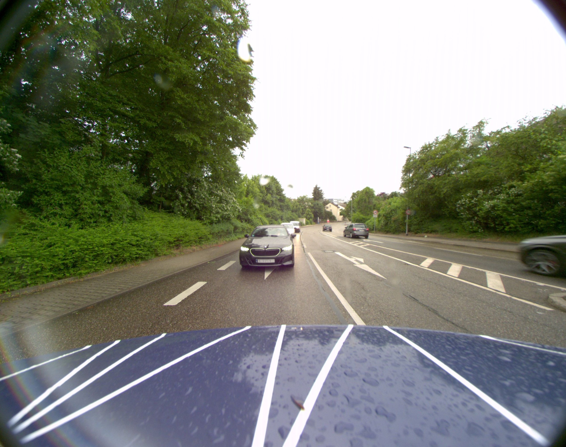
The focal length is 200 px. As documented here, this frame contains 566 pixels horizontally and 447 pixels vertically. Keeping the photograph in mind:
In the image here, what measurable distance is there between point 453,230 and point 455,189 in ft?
11.7

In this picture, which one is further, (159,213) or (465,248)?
(465,248)

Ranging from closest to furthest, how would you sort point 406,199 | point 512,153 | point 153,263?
1. point 153,263
2. point 512,153
3. point 406,199

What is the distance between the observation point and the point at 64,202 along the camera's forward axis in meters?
5.78

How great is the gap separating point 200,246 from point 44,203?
244 inches

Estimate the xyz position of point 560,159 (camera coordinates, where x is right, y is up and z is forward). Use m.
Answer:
(13.18, 3.18, 9.49)

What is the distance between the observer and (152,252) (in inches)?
293

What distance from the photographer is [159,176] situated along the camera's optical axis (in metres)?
9.25

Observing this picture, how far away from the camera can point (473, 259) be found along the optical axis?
9.04 m

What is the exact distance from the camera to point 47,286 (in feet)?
15.6

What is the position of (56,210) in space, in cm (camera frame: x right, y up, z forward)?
(-647, 44, 565)

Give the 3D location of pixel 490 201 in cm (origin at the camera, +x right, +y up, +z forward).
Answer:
(1465, 169, 1413)

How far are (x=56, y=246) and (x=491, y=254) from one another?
17.6 m

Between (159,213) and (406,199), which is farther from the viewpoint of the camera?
(406,199)

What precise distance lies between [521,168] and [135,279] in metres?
21.0

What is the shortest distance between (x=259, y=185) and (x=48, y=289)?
4387 cm

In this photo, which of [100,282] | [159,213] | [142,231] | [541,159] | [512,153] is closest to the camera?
[100,282]

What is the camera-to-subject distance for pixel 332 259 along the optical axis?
902 cm

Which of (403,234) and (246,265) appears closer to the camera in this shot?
(246,265)

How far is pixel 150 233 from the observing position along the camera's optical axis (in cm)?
763

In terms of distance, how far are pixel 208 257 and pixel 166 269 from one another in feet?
7.38

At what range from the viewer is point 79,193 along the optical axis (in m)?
6.21

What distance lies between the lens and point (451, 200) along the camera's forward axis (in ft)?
54.6
